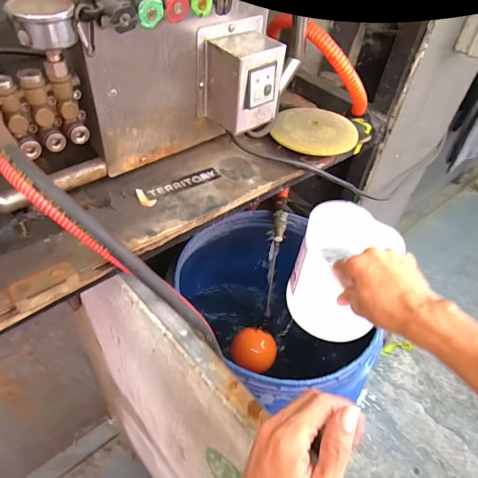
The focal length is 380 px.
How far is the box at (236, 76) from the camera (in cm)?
48.9
